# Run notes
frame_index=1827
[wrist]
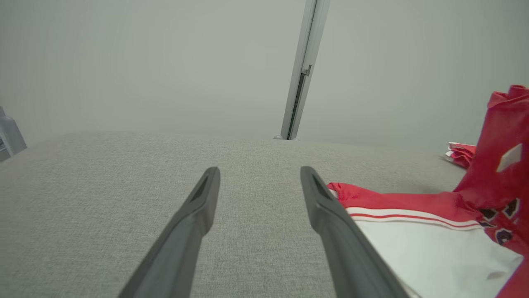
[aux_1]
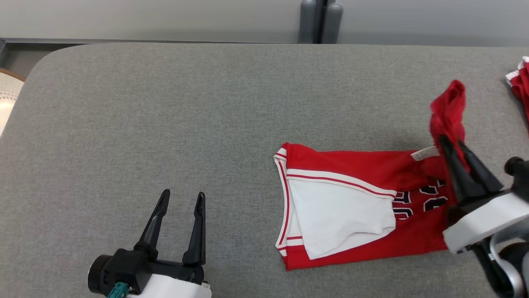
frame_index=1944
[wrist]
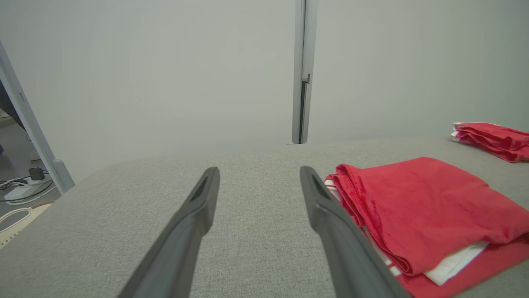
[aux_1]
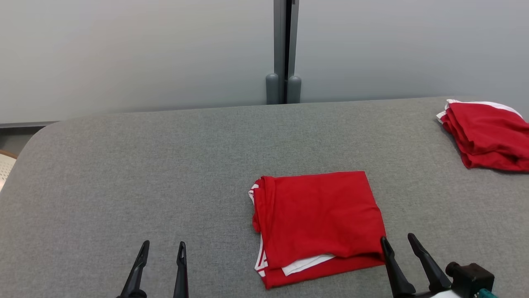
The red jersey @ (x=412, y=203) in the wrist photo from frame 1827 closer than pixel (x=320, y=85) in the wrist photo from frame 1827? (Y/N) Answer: Y
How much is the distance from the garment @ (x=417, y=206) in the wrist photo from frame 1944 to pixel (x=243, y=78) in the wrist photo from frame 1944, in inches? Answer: 25
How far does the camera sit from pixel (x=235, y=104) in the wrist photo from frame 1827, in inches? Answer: 28
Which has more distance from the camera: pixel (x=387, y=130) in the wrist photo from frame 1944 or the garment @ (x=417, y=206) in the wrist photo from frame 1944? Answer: pixel (x=387, y=130) in the wrist photo from frame 1944
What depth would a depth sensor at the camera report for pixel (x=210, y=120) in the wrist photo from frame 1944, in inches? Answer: 31
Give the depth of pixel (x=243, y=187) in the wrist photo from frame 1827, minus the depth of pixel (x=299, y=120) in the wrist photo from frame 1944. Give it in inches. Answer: -21
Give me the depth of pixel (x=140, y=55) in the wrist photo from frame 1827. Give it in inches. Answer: 24
